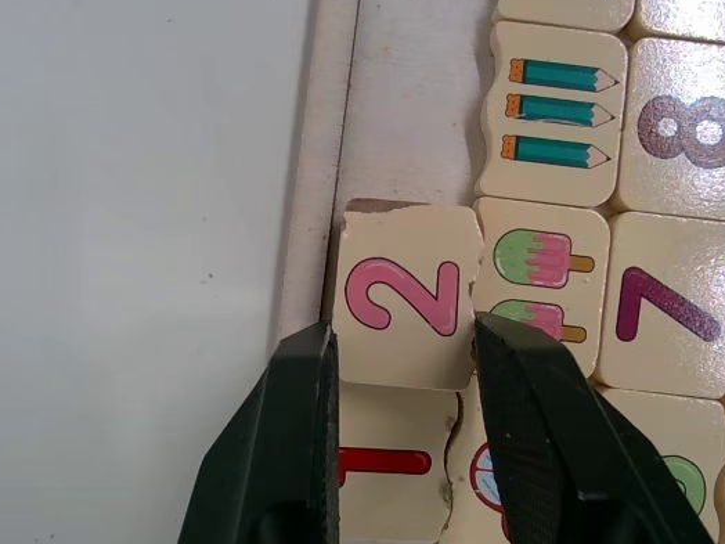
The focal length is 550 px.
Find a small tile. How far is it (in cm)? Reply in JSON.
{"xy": [407, 265], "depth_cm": 9.8}
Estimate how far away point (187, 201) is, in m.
0.111
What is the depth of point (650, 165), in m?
0.108
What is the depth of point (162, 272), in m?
0.111
